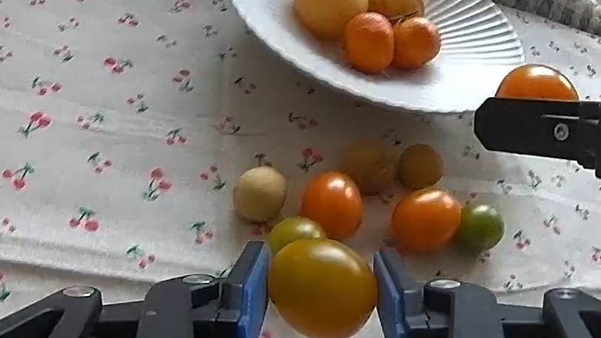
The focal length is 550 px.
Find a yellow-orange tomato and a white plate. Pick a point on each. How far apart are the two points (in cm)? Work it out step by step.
Yellow-orange tomato: at (330, 200), depth ≈ 25.8 cm
White plate: at (482, 48), depth ≈ 38.3 cm
Gap in the image plane ≈ 14.6 cm
Depth gap = 38.3 - 25.8 = 12.5 cm
Distance = √(gap in the image plane² + depth gap²) = √(14.6² + 12.5²) = 19.2 cm
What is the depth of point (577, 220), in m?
0.334
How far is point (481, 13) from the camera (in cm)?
40.7
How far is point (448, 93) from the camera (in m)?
0.335
